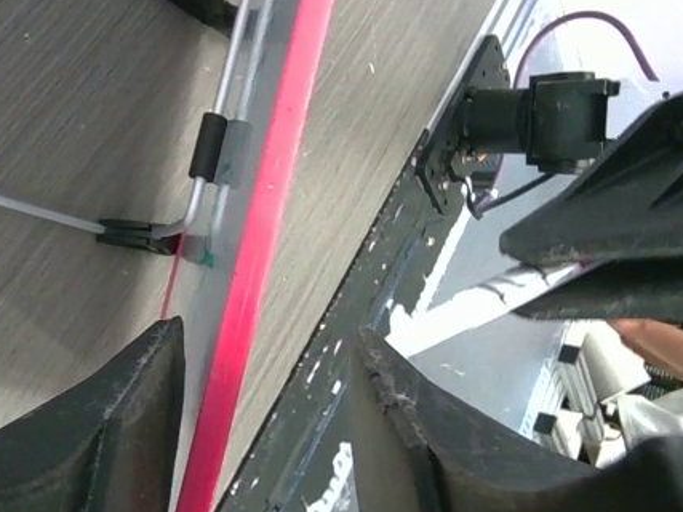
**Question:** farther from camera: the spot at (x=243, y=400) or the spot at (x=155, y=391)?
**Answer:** The spot at (x=243, y=400)

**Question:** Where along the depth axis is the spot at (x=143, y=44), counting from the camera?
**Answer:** Around 15.0 inches

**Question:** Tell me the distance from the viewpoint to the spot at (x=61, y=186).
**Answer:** Around 13.7 inches

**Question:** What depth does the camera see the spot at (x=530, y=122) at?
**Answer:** Around 25.7 inches

